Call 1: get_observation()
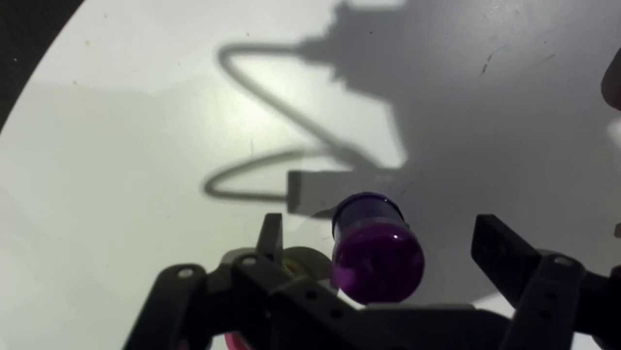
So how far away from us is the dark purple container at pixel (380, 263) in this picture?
Roughly 172mm.
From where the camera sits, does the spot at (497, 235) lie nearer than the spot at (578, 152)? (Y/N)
Y.
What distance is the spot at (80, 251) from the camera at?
Roughly 244mm.
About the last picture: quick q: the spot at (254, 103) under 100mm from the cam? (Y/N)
N.
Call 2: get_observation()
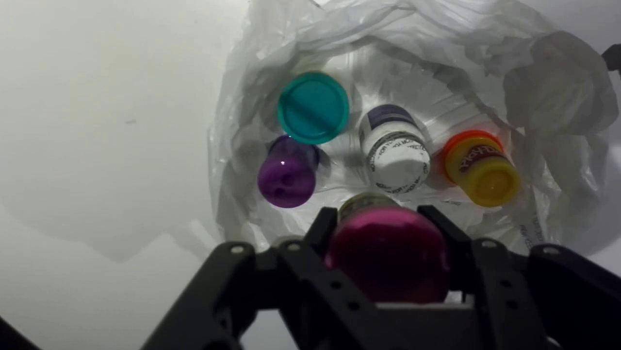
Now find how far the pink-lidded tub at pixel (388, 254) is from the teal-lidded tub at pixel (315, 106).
Roughly 141mm.
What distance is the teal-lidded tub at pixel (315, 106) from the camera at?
Roughly 251mm.
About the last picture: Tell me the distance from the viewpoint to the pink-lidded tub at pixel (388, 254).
Roughly 138mm.
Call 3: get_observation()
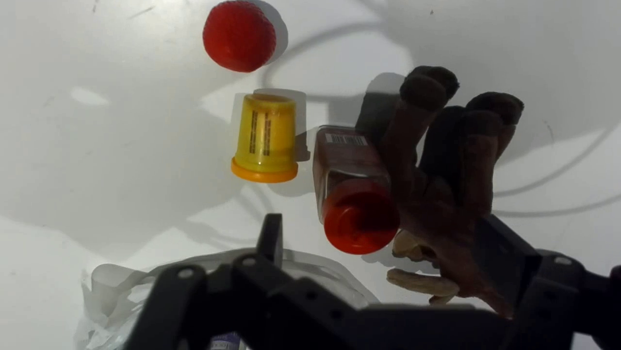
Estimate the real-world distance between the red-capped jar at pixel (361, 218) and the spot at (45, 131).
Roughly 254mm.
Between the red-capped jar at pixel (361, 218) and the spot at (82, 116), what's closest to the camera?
The red-capped jar at pixel (361, 218).
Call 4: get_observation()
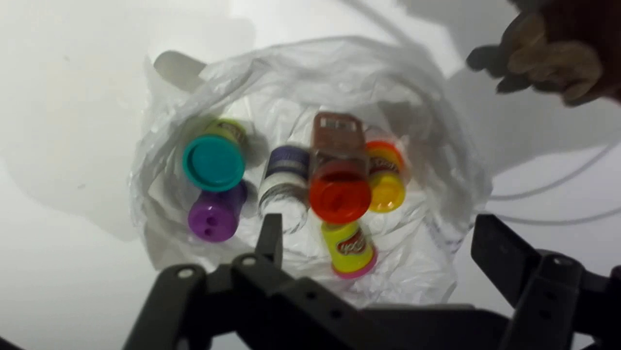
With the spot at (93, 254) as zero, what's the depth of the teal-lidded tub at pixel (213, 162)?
Roughly -134mm.
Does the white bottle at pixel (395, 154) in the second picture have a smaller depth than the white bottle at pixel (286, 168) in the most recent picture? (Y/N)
Y.
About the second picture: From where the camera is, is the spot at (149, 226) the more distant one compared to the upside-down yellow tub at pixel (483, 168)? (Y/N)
Y.
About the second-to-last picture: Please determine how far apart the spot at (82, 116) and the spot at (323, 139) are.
Roughly 185mm.
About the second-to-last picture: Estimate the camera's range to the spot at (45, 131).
Roughly 276mm.
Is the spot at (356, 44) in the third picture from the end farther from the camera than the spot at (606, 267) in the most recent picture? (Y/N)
N.
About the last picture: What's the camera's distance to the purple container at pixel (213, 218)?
Roughly 322mm.
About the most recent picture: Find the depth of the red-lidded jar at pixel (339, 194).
Roughly 244mm.
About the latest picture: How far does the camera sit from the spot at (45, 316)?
Roughly 494mm.
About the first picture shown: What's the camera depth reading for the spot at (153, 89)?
Roughly 214mm.
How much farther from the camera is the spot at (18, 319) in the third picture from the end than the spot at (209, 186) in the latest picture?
158mm.
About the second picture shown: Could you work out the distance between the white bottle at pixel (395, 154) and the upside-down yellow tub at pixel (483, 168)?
Roughly 79mm.
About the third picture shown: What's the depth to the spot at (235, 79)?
Roughly 265mm.
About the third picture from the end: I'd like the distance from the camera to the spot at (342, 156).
Roughly 316mm.
